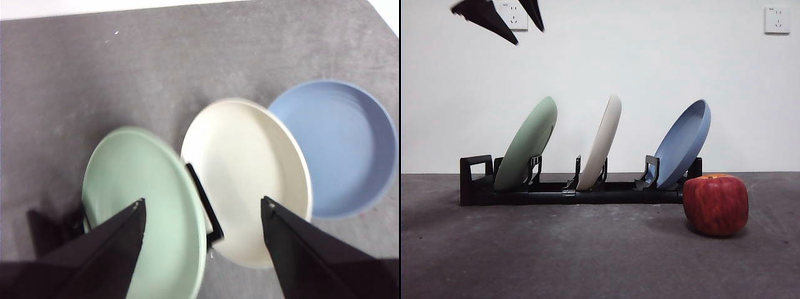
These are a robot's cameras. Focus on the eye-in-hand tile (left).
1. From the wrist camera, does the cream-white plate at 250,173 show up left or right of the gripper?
right
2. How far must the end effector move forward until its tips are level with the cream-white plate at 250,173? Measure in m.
0.209
